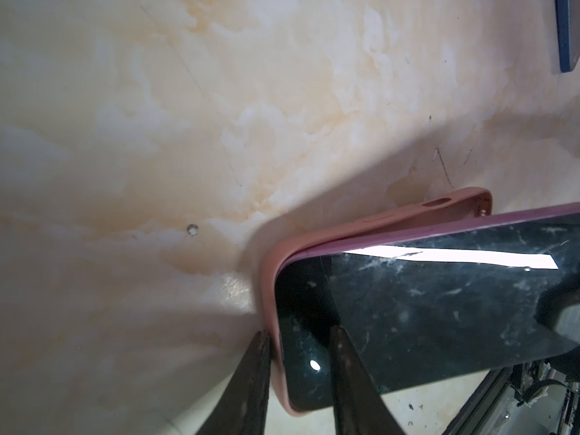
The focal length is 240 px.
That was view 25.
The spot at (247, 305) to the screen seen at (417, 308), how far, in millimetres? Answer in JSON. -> {"value_mm": 67}
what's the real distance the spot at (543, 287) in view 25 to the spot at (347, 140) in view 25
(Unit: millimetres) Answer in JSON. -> {"value_mm": 104}
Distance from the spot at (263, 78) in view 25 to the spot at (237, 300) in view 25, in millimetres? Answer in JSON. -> {"value_mm": 76}
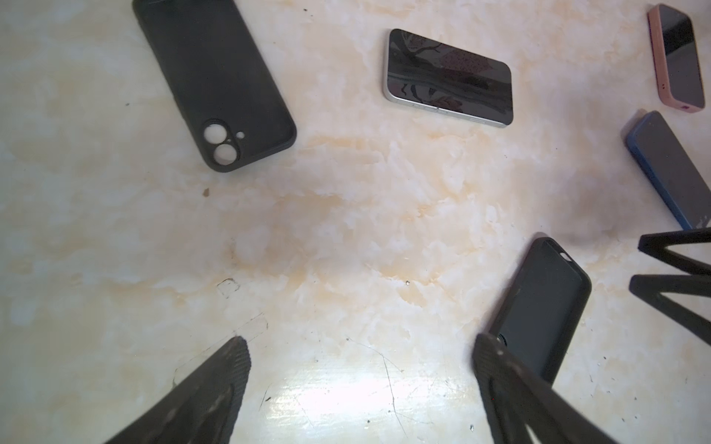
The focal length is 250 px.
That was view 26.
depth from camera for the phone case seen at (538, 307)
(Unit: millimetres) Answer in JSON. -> {"value_mm": 239}
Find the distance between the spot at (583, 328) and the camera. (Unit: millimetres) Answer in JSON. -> {"value_mm": 253}
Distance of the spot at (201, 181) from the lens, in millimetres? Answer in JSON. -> {"value_mm": 191}
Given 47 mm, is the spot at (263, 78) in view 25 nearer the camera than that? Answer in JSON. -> {"value": false}
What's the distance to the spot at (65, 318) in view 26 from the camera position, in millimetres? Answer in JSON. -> {"value_mm": 159}
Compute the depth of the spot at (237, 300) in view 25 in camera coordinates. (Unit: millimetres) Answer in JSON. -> {"value_mm": 93}
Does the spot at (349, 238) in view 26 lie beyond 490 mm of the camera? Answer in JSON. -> {"value": false}
